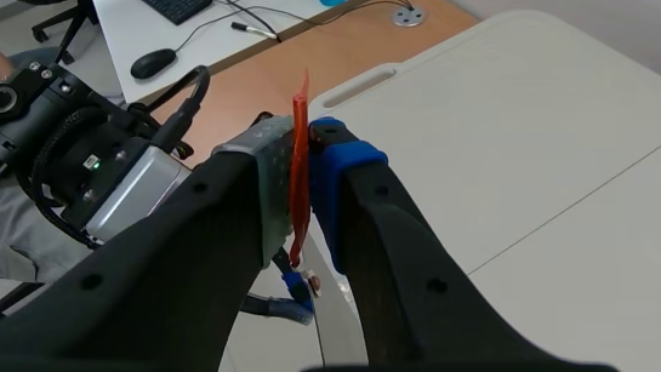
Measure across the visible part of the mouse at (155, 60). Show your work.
Actual span: about 10.1 cm
Edge pixels: (133, 75), (172, 50)
Span in pixels = sqrt((172 - 133)^2 + (75 - 50)^2) = 46 px
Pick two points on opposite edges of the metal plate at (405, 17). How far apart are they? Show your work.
Actual span: about 7.2 cm
Edge pixels: (393, 18), (425, 15)
Span in pixels = sqrt((425 - 393)^2 + (18 - 15)^2) = 32 px
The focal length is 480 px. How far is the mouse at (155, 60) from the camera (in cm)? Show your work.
Distance from the camera = focal length * actual span / span in pixels = 480 * 10.1 / 46 = 105.4 cm
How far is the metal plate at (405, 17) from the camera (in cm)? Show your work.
Distance from the camera = focal length * actual span / span in pixels = 480 * 7.2 / 32 = 108.0 cm
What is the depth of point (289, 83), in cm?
97.0
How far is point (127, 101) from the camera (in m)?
0.997
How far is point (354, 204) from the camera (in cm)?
9.2
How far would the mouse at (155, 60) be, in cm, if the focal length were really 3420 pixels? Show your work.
Distance from the camera = focal length * actual span / span in pixels = 3420 * 10.1 / 46 = 750.9 cm
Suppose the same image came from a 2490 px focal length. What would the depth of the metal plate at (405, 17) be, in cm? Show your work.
Distance from the camera = focal length * actual span / span in pixels = 2490 * 7.2 / 32 = 560.2 cm
